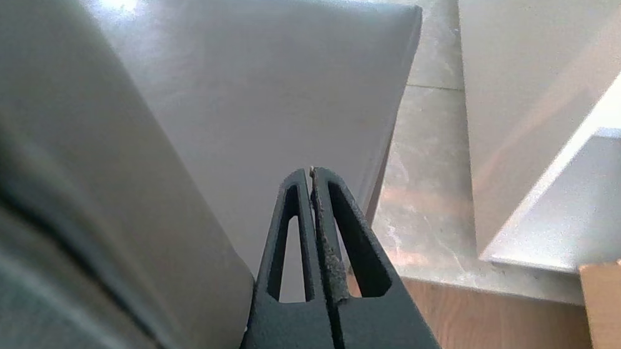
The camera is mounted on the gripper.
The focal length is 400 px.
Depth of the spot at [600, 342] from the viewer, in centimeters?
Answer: 62.2cm from the camera.
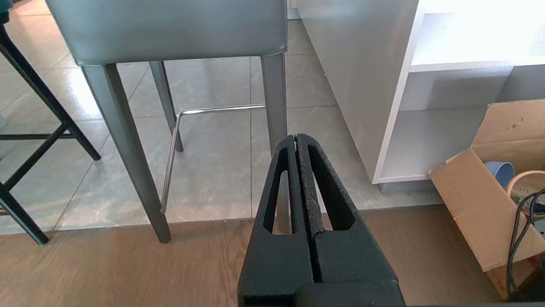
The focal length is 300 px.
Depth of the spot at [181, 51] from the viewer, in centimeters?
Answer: 53.1cm from the camera.
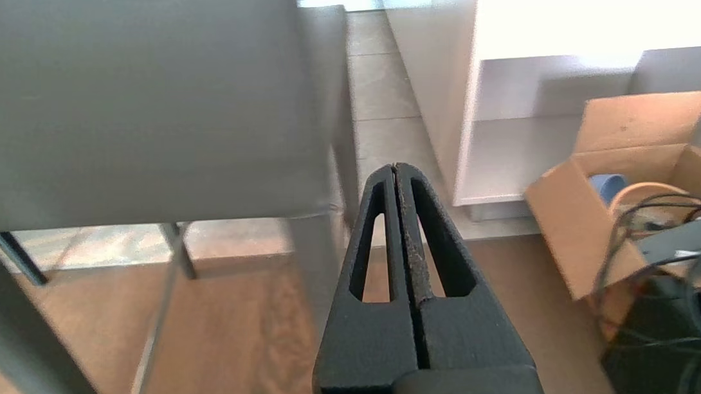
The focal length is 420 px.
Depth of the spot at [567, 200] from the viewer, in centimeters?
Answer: 81.2cm from the camera.
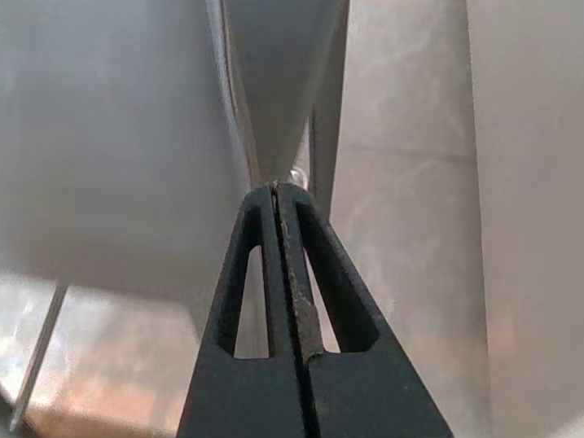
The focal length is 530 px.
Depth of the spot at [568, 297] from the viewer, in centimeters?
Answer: 49.6cm from the camera.
